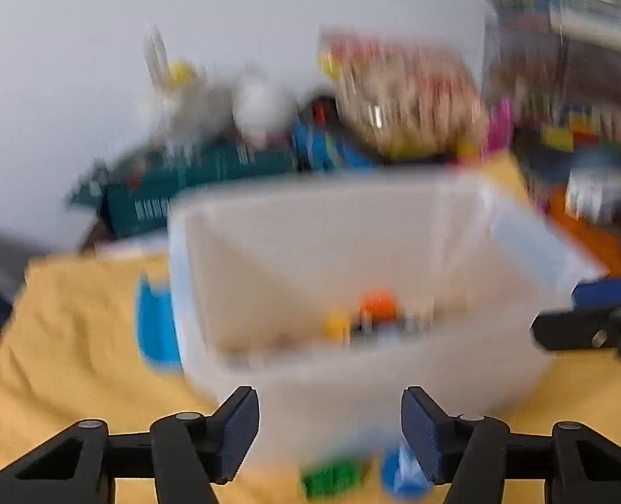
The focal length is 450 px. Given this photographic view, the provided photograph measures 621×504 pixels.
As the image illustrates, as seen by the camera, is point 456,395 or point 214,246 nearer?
point 456,395

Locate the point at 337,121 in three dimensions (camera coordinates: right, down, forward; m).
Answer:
(0.035, -0.179, 0.595)

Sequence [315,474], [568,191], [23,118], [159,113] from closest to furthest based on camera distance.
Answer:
[315,474]
[568,191]
[159,113]
[23,118]

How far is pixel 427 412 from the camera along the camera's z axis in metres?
0.105

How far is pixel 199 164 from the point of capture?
22.26 inches

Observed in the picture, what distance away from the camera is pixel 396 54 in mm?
619

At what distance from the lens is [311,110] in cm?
61.7

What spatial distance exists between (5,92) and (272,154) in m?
0.496

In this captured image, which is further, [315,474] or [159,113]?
[159,113]

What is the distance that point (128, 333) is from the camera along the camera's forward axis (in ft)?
1.207

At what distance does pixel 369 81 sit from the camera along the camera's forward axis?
605 mm

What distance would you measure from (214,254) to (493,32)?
0.606 metres

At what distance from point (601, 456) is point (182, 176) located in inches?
21.47

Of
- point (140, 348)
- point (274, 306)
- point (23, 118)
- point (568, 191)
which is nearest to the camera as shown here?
point (140, 348)

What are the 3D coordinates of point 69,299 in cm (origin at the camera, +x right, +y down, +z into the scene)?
(-23.3, 4.1, 38.5)

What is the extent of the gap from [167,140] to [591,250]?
1.854 ft

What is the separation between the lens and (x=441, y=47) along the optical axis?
686 mm

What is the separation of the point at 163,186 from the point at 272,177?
0.141m

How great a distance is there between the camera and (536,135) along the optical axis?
55.3 cm

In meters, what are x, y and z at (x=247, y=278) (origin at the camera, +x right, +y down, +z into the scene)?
(-0.050, 0.021, 0.355)

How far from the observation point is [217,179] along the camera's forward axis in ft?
1.829

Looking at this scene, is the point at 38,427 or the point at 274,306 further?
the point at 274,306

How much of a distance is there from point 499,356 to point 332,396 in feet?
0.365
